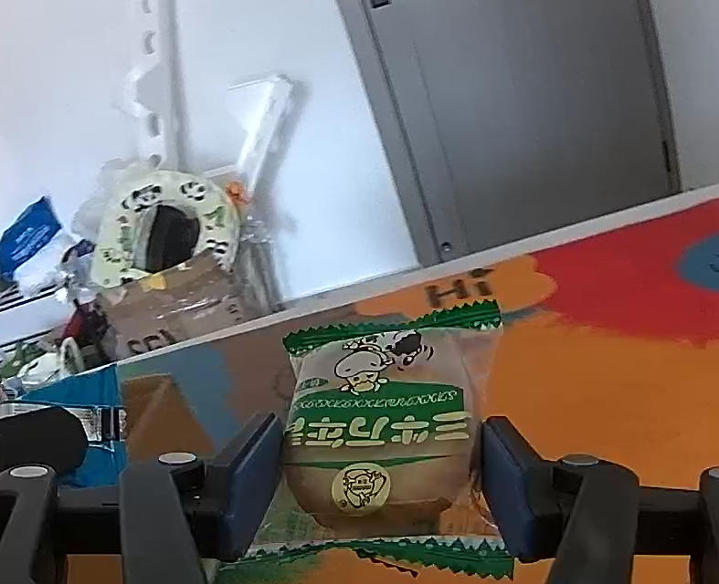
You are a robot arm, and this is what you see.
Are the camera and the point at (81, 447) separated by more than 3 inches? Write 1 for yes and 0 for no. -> 1
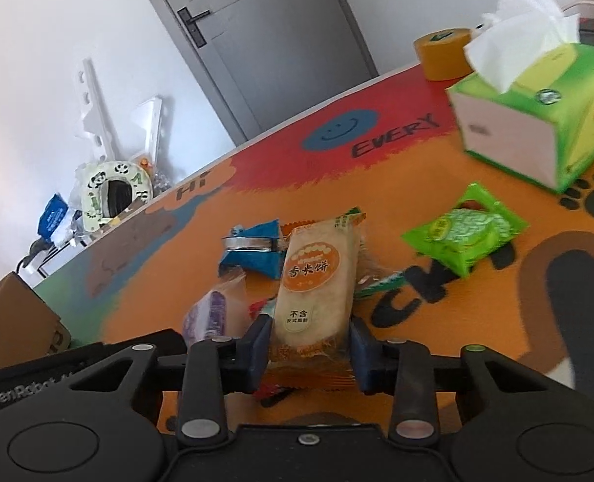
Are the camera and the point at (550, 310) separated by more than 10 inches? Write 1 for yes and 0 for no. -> 0
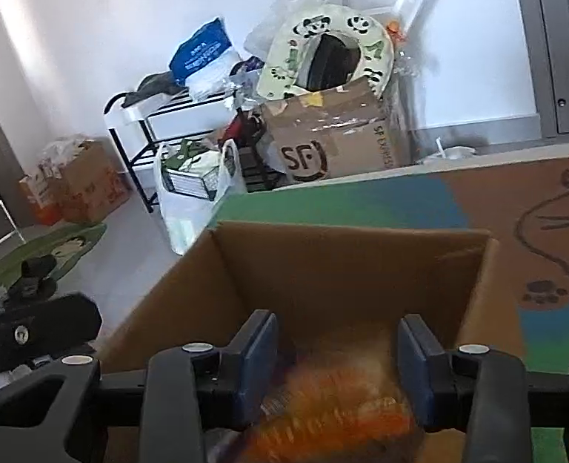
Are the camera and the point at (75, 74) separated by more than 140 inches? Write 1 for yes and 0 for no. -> 0
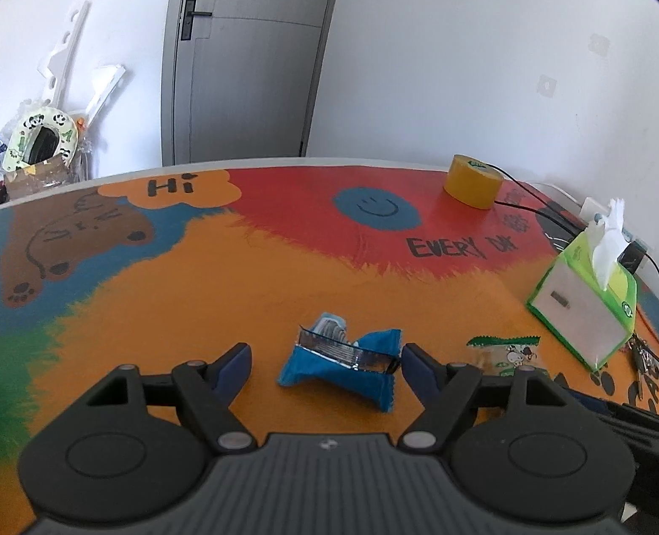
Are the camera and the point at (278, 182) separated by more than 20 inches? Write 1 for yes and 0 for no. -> 0
